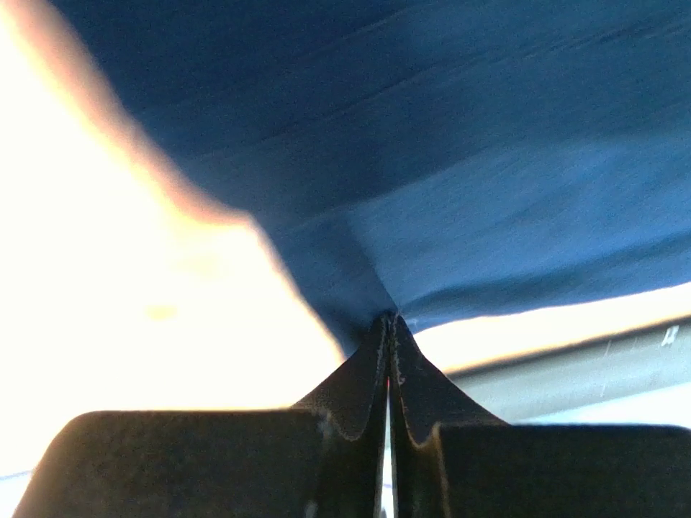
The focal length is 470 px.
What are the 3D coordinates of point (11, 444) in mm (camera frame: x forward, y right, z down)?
(269, -181, 101)

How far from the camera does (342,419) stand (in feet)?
0.232

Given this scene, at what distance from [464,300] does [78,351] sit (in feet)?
0.479

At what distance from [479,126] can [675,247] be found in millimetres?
111

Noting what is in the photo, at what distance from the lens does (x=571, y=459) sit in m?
0.029

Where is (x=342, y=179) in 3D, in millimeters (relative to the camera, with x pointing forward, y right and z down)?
(115, 0, -19)

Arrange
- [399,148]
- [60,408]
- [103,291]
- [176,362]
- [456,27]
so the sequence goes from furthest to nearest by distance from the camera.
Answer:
[60,408] > [176,362] > [103,291] > [399,148] > [456,27]

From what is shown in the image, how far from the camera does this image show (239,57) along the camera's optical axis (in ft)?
0.284

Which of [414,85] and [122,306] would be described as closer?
[414,85]

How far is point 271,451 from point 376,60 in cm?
7.7

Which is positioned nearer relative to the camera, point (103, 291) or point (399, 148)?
point (399, 148)

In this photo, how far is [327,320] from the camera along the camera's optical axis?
0.591 ft

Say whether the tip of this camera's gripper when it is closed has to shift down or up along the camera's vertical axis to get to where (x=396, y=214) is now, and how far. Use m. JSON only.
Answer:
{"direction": "up", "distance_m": 0.033}

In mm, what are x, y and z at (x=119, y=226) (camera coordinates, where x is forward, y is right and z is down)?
(124, -57, -8)

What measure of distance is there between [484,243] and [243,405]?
0.172 meters

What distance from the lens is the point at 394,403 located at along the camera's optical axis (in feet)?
0.278

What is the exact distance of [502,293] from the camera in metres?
0.177

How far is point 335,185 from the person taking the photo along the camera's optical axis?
0.117 meters

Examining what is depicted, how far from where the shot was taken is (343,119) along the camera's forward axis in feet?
0.329

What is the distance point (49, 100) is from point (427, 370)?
89 mm

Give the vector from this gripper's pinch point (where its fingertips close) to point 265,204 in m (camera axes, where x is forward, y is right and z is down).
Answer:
(-0.027, -0.034, -0.034)

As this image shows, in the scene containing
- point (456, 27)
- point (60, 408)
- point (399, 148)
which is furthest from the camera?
point (60, 408)

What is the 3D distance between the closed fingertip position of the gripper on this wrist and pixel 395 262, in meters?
0.020

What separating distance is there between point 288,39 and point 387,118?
27 millimetres

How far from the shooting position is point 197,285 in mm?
151

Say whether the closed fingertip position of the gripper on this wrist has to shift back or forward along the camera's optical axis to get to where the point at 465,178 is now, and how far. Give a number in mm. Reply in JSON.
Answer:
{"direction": "back", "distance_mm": 29}
